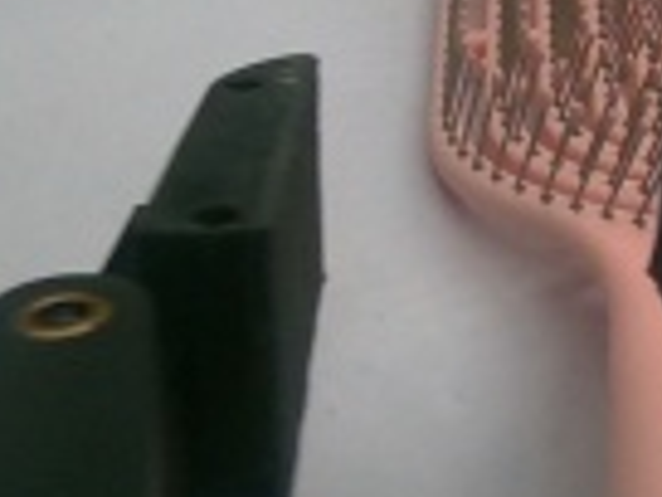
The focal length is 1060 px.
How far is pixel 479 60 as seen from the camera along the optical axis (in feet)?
0.653

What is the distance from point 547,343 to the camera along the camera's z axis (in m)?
0.164

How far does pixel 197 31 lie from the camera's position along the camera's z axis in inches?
8.23

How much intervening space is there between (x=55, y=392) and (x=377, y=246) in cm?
10.9

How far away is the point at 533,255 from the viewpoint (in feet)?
0.581

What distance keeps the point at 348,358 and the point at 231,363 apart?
0.077 m

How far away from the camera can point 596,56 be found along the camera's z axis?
202mm

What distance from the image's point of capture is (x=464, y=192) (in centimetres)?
18.1

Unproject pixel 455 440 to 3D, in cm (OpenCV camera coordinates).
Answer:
(1.8, 2.7, 15.1)

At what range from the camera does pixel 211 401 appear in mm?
85

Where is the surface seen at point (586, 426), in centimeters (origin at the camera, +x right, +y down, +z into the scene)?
(3.8, 2.6, 15.5)

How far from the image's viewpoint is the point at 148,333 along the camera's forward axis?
76 mm

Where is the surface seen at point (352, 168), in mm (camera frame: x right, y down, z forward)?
(4, -14, 188)

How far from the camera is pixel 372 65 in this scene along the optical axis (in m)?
0.207

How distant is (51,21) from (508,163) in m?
0.092
